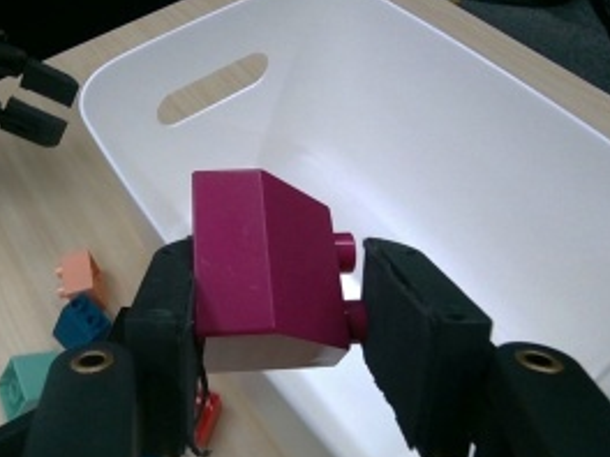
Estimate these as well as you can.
the magenta brick near (x=266, y=268) depth from viewpoint: 9cm
farther object (the spot at (x=65, y=208) | the spot at (x=458, y=195)): The spot at (x=65, y=208)
closer to viewer the spot at (x=253, y=75) vs the spot at (x=283, y=155): The spot at (x=283, y=155)
estimated depth of the spot at (x=377, y=81): 33cm
sensor-to-spot at (x=21, y=220) distance: 37cm
straight-line distance the spot at (x=253, y=75) to the magenta brick near (x=266, y=268): 42cm
